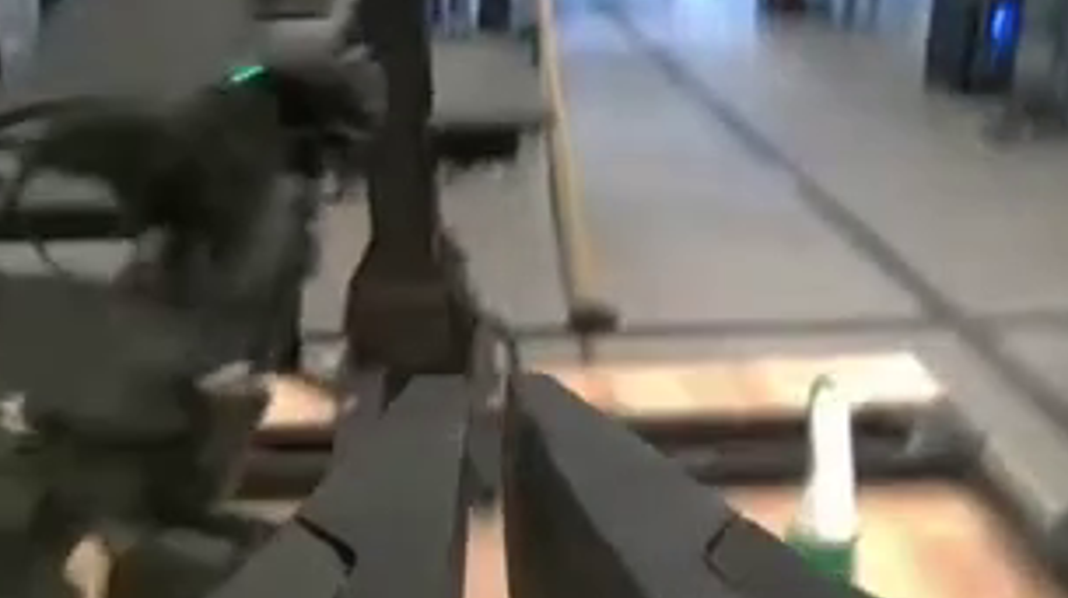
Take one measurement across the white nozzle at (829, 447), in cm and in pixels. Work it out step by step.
Physical size ≈ 7.2 cm
Edges: (829, 382), (829, 540)
Size in pixels = 540 − 382 = 158 px
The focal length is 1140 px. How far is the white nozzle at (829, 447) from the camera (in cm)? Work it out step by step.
Distance = focal length × physical size ÷ size in pixels = 1140 × 7.2 ÷ 158 = 51.9 cm
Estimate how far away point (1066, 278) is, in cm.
309.3
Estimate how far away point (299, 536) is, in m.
0.072
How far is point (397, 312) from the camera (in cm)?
71.7
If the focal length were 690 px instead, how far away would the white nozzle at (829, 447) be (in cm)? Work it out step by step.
Distance = focal length × physical size ÷ size in pixels = 690 × 7.2 ÷ 158 = 31.4 cm
